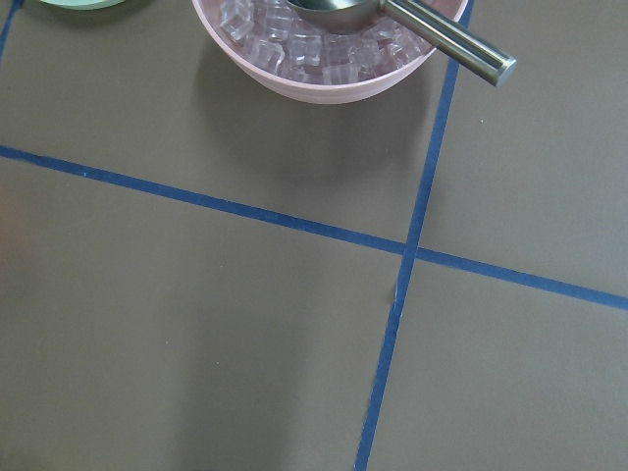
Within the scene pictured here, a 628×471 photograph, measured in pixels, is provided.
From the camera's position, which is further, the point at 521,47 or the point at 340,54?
the point at 521,47

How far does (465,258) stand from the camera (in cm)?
38.7

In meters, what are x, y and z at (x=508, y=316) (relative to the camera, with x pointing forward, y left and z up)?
(0.381, -0.164, -0.070)

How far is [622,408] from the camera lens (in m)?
0.371

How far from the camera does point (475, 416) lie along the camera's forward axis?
373 millimetres

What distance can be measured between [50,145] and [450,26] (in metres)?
0.349

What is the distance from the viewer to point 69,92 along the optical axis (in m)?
0.411

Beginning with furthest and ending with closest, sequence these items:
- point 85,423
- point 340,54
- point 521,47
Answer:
point 521,47 → point 85,423 → point 340,54

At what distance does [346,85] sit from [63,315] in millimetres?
304

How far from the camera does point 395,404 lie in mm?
375

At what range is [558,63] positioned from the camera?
40.5cm

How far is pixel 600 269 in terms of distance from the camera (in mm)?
384

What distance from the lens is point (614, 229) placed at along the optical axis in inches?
15.25

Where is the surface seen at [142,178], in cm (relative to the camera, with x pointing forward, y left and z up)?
(40.1, 15.2, 4.9)

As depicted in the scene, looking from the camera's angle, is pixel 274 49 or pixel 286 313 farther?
pixel 286 313

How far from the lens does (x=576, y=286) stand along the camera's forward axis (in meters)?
0.383

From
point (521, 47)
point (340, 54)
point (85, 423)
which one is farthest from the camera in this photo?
point (521, 47)

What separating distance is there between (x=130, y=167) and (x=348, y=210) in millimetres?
198

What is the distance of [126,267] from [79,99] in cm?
16.0

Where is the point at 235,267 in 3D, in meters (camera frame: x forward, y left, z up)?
(0.390, 0.067, -0.029)

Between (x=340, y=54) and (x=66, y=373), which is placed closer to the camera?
(x=340, y=54)

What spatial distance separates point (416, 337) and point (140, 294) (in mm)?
238

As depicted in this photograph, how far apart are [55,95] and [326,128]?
0.815ft
